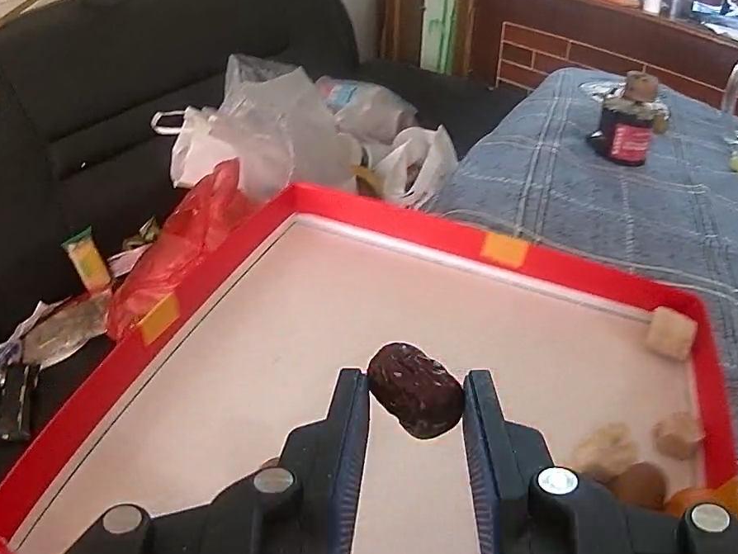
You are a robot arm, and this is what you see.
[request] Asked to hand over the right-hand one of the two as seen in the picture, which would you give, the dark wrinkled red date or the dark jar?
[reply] the dark jar
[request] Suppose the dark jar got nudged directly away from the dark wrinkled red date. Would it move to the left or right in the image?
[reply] right
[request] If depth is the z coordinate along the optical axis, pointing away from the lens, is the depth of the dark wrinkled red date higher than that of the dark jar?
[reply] no
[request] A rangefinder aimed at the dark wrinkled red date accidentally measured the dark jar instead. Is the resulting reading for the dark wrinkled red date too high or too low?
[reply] too high
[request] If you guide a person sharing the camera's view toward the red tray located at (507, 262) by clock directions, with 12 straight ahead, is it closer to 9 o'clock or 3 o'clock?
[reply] 3 o'clock
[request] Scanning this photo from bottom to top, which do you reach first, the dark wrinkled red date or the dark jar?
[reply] the dark wrinkled red date
